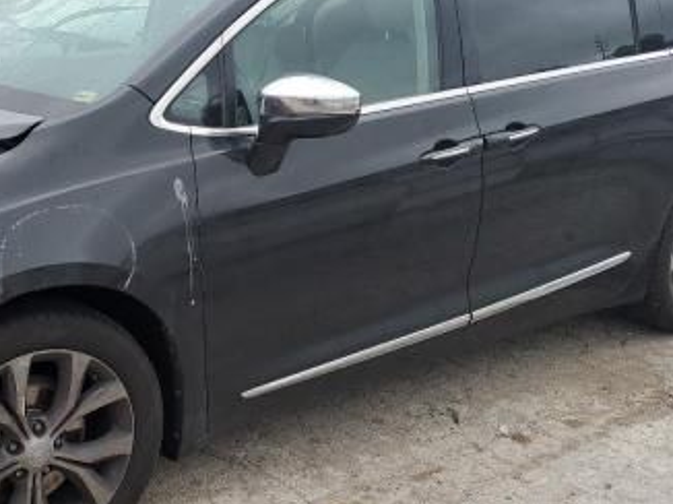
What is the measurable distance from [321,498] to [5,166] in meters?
1.49

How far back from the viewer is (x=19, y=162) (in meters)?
2.82

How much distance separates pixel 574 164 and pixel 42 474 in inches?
89.2

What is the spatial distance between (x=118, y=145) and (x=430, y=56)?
1.23 m

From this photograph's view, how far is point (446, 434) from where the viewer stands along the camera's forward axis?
4.04 meters

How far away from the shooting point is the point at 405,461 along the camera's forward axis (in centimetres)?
382

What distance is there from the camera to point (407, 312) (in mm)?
3750

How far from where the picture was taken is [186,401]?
126 inches

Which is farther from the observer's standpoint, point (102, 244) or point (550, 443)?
point (550, 443)

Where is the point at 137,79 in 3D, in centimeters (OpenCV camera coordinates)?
(-56, -49, 310)

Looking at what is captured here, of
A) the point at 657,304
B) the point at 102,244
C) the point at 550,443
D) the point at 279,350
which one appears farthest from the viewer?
the point at 657,304

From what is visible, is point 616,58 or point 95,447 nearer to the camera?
point 95,447

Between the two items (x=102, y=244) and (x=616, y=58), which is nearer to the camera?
(x=102, y=244)

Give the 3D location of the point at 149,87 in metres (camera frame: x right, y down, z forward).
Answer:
(-0.52, -0.46, 3.09)

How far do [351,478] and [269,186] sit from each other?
106cm

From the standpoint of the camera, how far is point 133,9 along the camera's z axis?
3463 mm

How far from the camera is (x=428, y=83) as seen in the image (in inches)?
147

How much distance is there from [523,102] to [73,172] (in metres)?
1.75

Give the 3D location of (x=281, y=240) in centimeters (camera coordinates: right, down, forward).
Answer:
(-16, -3, 329)

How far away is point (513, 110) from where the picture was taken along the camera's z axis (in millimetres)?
3930

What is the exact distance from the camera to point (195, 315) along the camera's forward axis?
10.3 ft

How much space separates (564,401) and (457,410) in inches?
17.3

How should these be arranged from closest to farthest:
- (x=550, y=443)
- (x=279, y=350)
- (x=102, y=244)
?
(x=102, y=244), (x=279, y=350), (x=550, y=443)
